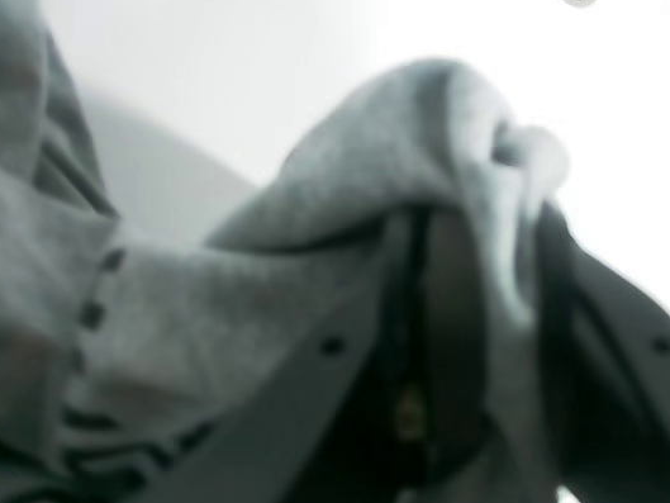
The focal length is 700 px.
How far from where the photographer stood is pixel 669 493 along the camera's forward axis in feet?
0.211

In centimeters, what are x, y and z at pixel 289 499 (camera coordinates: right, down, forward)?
(-0.4, 2.3, 6.7)

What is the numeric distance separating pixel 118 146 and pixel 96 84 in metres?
0.027

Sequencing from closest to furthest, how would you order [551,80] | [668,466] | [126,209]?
[668,466] → [126,209] → [551,80]

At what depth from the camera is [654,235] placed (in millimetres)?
487

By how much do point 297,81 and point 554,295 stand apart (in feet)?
0.951

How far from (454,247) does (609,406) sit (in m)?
0.033

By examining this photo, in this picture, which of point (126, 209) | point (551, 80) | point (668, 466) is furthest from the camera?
point (551, 80)

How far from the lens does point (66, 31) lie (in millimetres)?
322

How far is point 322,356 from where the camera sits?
0.289 ft

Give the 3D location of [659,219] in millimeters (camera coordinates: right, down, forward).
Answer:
(246, -25, 493)

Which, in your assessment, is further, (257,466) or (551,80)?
(551,80)

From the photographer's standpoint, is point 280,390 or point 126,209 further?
point 126,209

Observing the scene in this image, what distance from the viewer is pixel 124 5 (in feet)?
1.096

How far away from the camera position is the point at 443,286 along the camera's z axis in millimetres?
99

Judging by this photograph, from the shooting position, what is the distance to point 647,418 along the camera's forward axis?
0.226 ft

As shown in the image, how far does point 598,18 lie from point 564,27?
1.59 inches

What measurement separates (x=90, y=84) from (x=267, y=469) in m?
0.284

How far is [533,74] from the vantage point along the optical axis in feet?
1.469

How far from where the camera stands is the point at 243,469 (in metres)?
0.070

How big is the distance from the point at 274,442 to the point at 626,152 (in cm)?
47.6

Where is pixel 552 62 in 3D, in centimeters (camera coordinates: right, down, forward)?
(14.8, -13.0, 45.9)
